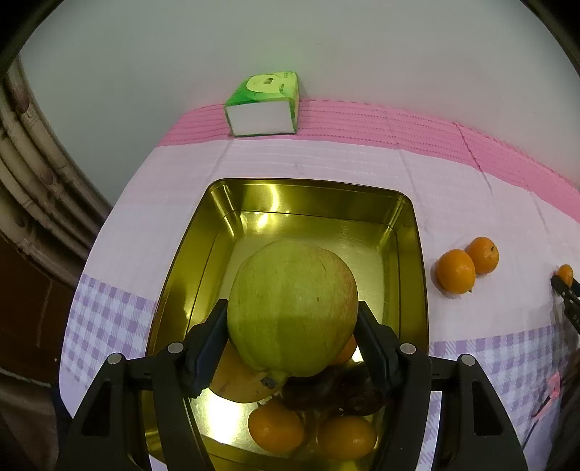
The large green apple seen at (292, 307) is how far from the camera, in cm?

8.2cm.

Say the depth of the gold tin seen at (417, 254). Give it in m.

0.140m.

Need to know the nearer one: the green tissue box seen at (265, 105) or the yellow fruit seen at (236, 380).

The yellow fruit.

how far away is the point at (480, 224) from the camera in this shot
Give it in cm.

19.6cm.

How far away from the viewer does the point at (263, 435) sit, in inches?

3.9in.

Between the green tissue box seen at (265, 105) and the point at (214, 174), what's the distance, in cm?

11.5cm.

